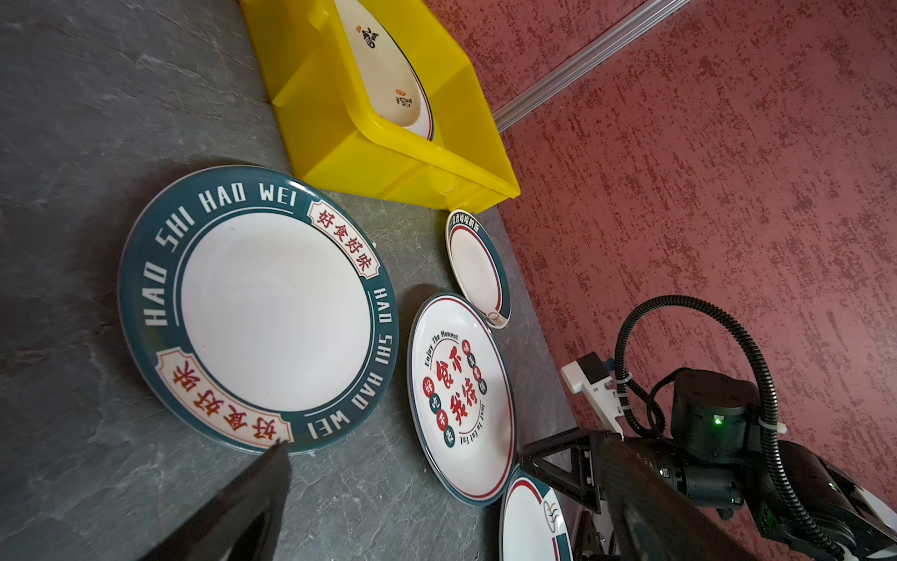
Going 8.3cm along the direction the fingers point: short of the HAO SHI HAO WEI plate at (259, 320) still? Yes.
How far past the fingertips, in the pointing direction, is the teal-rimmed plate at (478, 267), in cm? About 39.9cm.
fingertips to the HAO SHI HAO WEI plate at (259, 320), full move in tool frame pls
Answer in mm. Left 119mm, down 26mm and forward 106mm.
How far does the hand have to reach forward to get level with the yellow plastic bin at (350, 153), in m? About 0.200m.
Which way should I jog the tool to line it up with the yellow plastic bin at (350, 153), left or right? Left.
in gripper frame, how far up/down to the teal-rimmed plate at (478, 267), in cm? Down 12.8cm.
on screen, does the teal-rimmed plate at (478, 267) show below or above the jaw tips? Above.
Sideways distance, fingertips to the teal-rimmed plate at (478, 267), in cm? Right 5.3cm.
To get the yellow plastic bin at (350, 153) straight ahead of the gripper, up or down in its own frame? Up.
